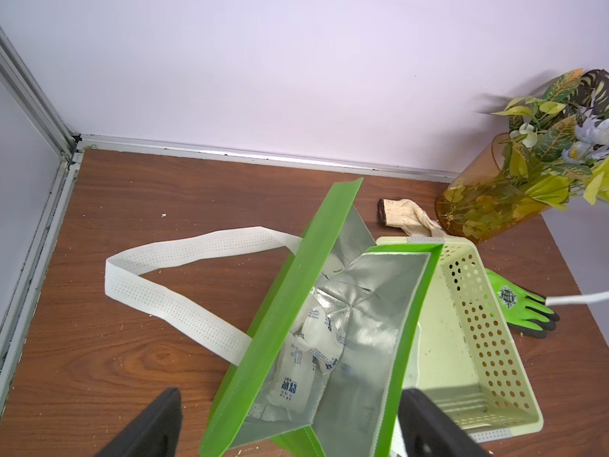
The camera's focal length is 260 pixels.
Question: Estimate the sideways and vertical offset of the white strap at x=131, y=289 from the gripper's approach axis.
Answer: It's 12.8 cm to the left and 3.7 cm down.

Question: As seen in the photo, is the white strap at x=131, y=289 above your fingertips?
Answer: Yes.

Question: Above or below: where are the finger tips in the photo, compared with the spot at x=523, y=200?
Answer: In the photo, the finger tips are below the spot at x=523, y=200.

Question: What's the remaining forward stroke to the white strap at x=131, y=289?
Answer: Close to 11.0 cm.

